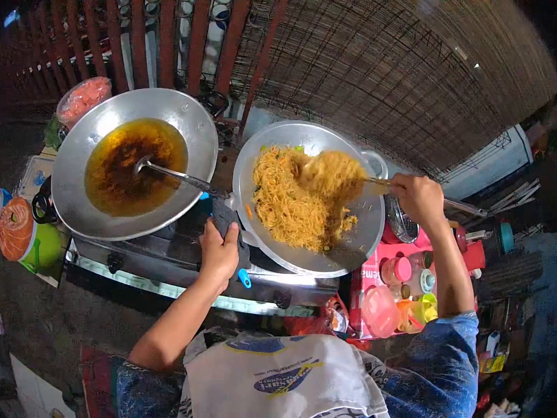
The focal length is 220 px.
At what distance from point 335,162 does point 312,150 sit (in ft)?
0.520

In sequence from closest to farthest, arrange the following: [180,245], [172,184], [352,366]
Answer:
[352,366] → [172,184] → [180,245]

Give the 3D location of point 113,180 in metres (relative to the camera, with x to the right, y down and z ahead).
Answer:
(-0.369, -0.069, 0.373)

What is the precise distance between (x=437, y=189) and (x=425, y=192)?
32mm

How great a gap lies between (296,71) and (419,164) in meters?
1.172

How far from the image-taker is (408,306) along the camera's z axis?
61.5cm

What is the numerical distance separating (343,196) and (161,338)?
42.1cm

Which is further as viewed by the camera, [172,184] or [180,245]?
[180,245]

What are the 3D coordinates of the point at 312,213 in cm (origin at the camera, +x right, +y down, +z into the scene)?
(6.7, 1.0, 42.7)

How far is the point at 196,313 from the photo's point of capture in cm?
26.2

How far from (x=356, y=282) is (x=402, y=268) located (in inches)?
6.81

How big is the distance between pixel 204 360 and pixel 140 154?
45.4 cm

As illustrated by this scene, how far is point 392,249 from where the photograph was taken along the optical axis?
80.6 cm

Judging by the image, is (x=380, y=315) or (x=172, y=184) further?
(x=380, y=315)

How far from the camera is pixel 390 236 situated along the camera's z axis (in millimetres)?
769

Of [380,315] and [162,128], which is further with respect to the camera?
[380,315]

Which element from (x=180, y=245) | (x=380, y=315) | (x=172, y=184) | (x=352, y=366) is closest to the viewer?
(x=352, y=366)

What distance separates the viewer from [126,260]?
42.4cm

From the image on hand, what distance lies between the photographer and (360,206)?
0.538 meters

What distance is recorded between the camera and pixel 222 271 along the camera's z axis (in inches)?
11.12

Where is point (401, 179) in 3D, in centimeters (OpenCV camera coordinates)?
(21.3, -5.2, 32.5)

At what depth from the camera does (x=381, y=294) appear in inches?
24.83

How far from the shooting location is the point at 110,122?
1.258ft
